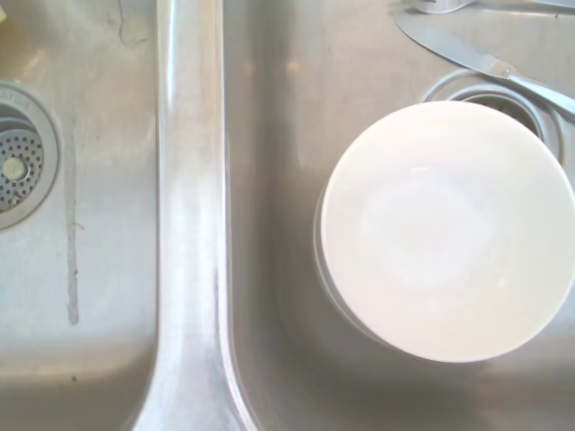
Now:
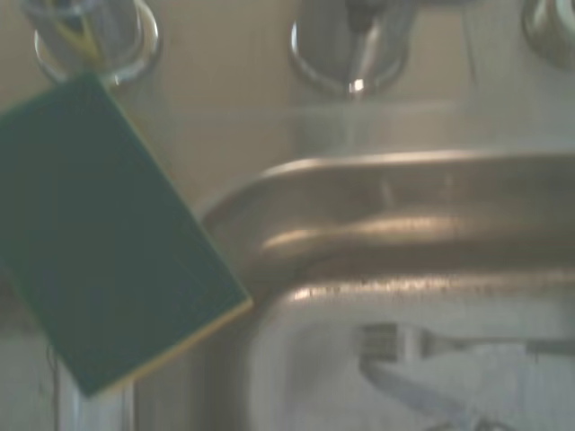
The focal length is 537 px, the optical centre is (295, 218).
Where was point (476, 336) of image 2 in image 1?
out of view
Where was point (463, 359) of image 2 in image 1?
[487, 16]
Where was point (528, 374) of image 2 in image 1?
[546, 32]
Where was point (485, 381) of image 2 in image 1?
[506, 36]
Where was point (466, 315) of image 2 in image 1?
out of view
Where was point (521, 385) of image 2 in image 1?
[539, 41]
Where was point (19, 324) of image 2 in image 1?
out of view
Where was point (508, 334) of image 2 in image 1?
out of view
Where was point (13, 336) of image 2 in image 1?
out of view
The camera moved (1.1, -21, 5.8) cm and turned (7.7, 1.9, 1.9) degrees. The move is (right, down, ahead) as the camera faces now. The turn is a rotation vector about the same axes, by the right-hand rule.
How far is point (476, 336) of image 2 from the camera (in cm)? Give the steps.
In image 1: out of view, so can't triangulate
Depth ≈ 40.1 cm
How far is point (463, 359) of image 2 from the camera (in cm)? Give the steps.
In image 1: (487, 16)
Lens distortion: small
Without the rotation = (487, 16) rotated by (-7.7, -1.9, -1.9) degrees = (455, 91)
Disparity in y = 91 − 359 = -268 px
Pixels from centre = 91 − 218 = -127 px
Depth = (focal length × move down − pixels from centre × move ahead) / disparity = (537 × (-21) − (-127) × 5.8) / (-268) = (-11277 − (-736.6)) / (-268) = -10540.4 / (-268) = 39.3 cm
